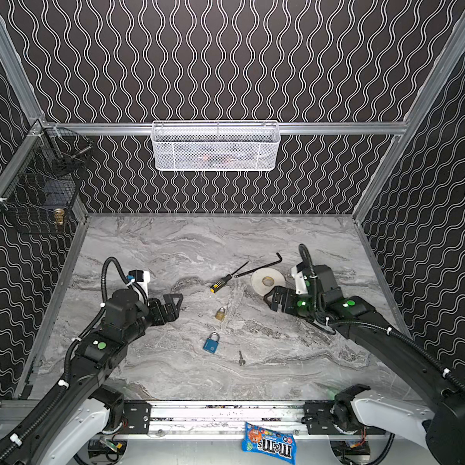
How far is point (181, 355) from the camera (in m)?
0.862
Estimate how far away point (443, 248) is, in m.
0.797
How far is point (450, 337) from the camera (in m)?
0.772
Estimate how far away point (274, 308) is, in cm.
75.7
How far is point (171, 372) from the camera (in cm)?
83.5
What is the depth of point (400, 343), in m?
0.501
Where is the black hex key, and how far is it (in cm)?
(278, 254), 109.7 cm
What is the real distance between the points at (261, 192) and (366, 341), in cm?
75.3
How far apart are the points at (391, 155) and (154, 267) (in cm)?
92.4
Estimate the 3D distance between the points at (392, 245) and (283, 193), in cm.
43.5
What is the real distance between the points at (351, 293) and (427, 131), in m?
0.551
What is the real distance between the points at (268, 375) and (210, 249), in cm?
48.3
